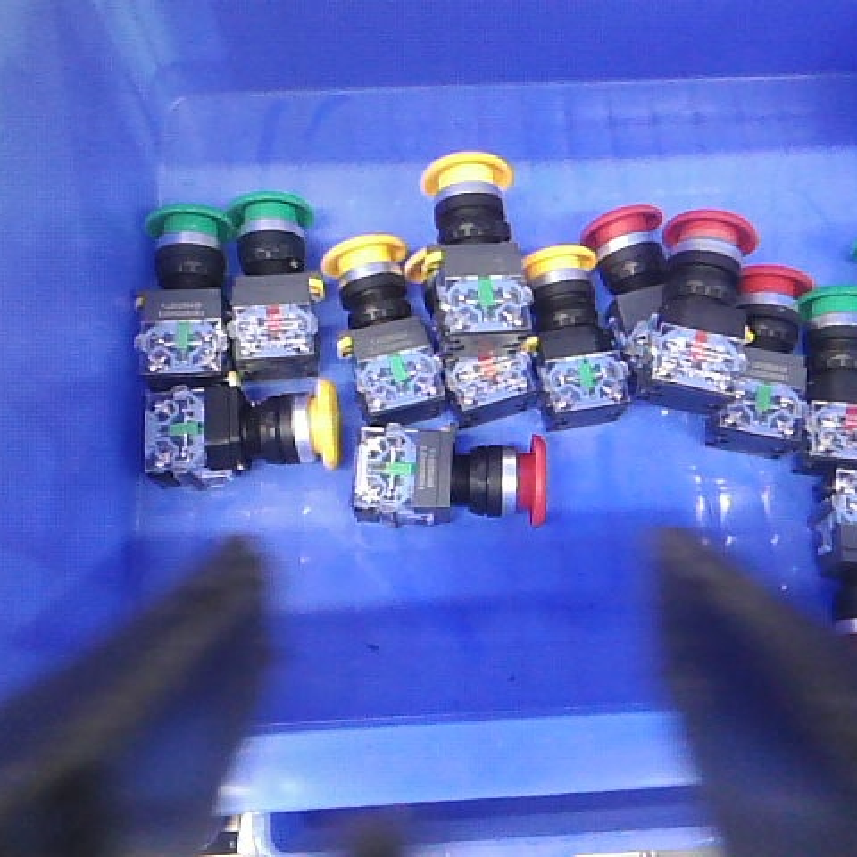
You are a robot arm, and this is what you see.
> To get the tool pointing straight at the blue box at (468, 673), which way do I go and by how much? Answer in centimetres. Use a full sentence.
In the plane at right angles to the fingers, the tool must move to align with the blue box at (468, 673) by 1.0 centimeters to the right and 15.4 centimeters down.
> Robot self-check: advance 10 centimeters in gripper direction; still short of the blue box at (468, 673)? Write 1 for yes and 0 for no.
1
